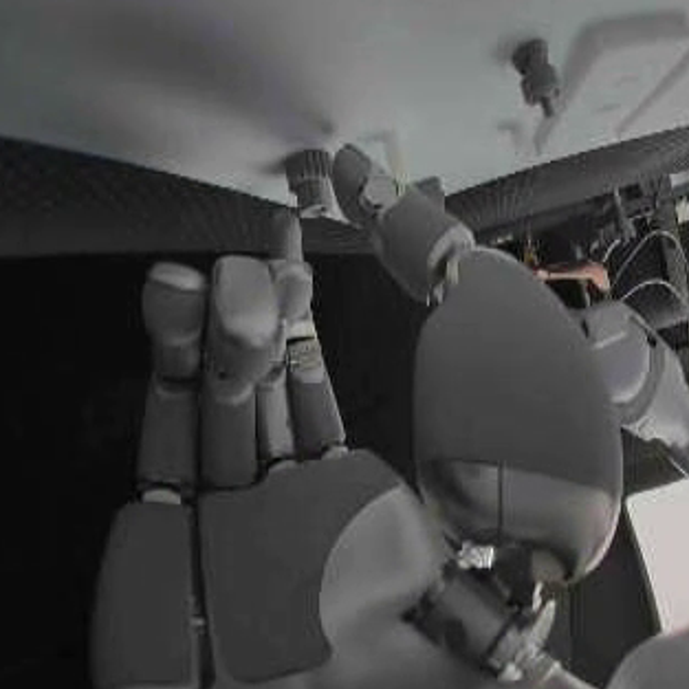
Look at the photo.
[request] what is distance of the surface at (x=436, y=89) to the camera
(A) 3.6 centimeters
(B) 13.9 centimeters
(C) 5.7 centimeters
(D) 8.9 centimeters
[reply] D
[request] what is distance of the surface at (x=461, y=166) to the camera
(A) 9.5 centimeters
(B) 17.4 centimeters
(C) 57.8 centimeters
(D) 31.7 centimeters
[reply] B
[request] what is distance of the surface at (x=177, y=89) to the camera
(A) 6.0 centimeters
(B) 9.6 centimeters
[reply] A
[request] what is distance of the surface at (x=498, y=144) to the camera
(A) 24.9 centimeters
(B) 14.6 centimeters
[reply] B
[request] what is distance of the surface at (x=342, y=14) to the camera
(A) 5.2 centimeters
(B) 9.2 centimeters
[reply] A
